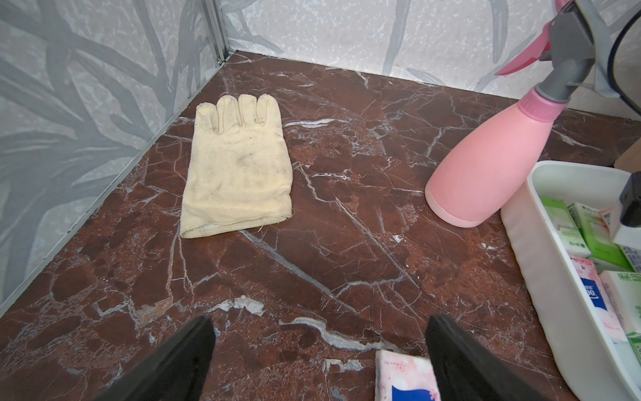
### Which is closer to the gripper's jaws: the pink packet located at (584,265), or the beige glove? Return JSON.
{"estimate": "beige glove"}

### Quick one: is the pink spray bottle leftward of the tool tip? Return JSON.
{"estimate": false}

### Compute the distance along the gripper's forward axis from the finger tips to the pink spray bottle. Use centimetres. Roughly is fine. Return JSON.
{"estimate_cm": 16}

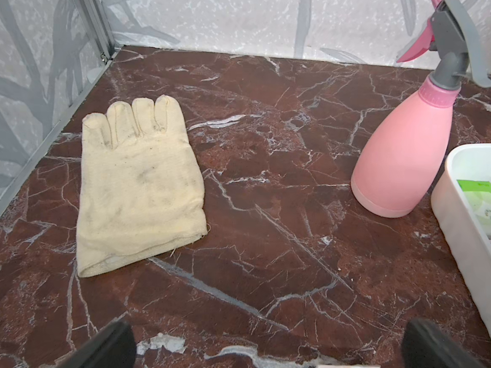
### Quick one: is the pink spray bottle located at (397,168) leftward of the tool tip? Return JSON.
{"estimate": false}

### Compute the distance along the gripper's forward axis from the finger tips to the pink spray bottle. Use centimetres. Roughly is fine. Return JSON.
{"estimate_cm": 20}

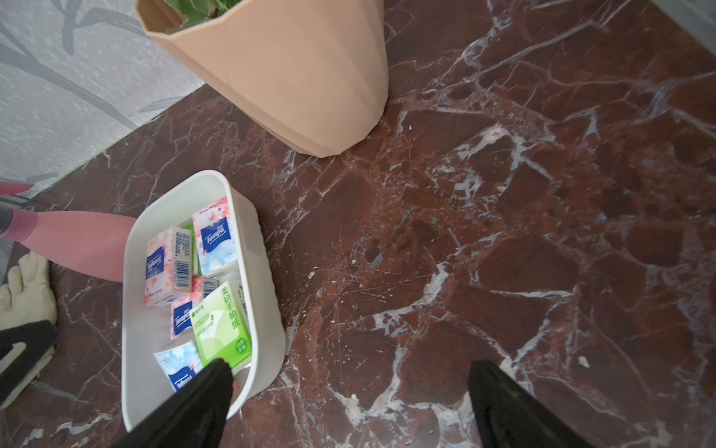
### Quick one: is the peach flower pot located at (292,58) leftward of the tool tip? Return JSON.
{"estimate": true}

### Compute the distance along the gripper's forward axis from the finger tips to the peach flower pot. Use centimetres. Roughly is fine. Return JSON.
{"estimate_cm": 15}

